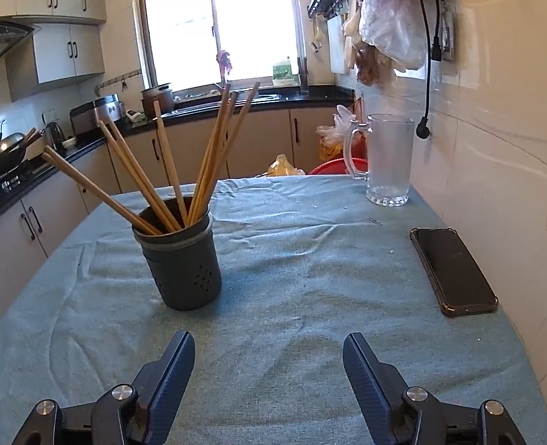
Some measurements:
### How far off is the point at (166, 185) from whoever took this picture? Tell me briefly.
The depth is 63.6 in.

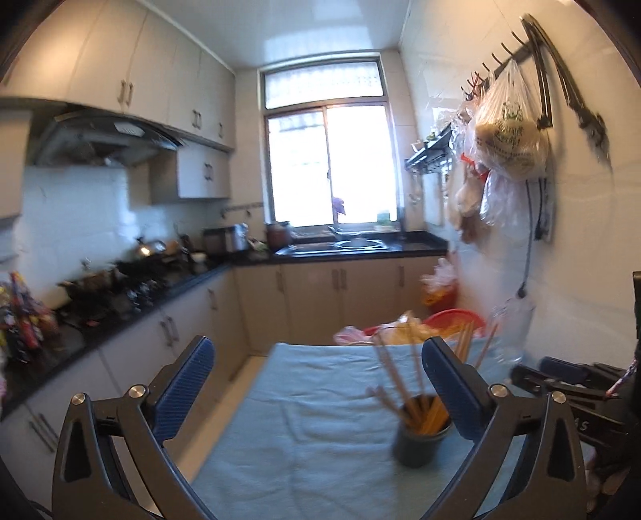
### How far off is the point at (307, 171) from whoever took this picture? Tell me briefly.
The depth is 81.4 in.

